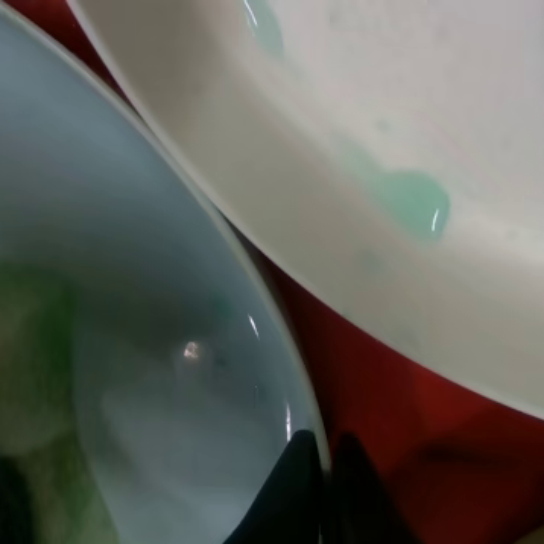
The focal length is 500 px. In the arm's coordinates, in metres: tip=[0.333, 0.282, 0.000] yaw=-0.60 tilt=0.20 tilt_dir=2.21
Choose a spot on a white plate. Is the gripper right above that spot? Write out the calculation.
White plate: at (529, 198)
Going straight down, the gripper lands at: (329, 433)
Gap right in the picture ≈ 0.031 m
Gap up in the picture ≈ 0.050 m
Picture right, in the arm's axes = (cos(yaw), sin(yaw)) = (cos(-0.60), sin(-0.60)) = (0.825, -0.565)
Picture up, in the arm's axes = (-sin(yaw), cos(yaw)) = (0.565, 0.825)
Move = gap right · picture right + gap up · picture up = 0.031 · (0.825, -0.565) + 0.050 · (0.565, 0.825) = (0.054, 0.024) m
Target = tip + move = (0.333, 0.282) + (0.054, 0.024) = (0.387, 0.306) m
Length of the move = √(0.054² + 0.024²) = 0.059 m
Lined up (within 0.02 m)? 0.059 ≥ 0.02, so no
